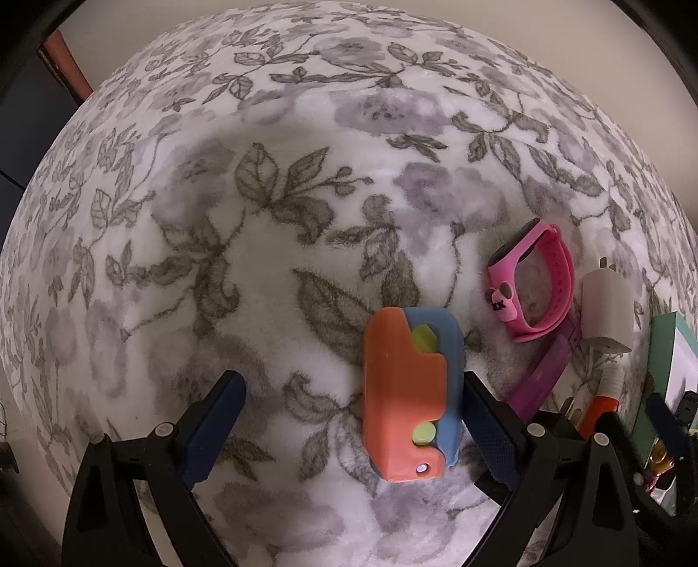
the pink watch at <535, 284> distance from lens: 12.1 cm
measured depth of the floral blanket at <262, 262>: 12.3 cm
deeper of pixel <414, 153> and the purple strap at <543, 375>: pixel <414, 153>
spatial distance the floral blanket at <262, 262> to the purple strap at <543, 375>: 14.9 cm
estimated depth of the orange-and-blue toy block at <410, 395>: 9.0 cm
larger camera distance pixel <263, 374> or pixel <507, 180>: pixel <507, 180>
